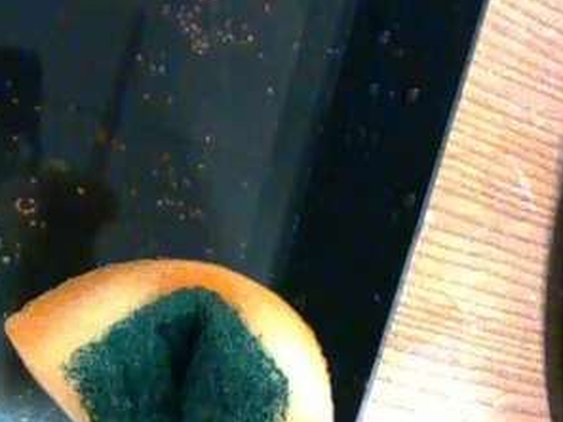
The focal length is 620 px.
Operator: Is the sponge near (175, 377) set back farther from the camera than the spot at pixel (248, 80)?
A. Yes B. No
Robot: B
